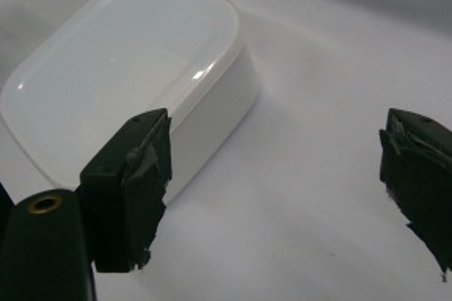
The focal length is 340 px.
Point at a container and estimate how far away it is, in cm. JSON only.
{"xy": [127, 66], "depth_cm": 17.5}
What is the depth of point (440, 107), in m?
0.188
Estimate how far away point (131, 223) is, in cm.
7.1
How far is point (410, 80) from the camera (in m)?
0.201
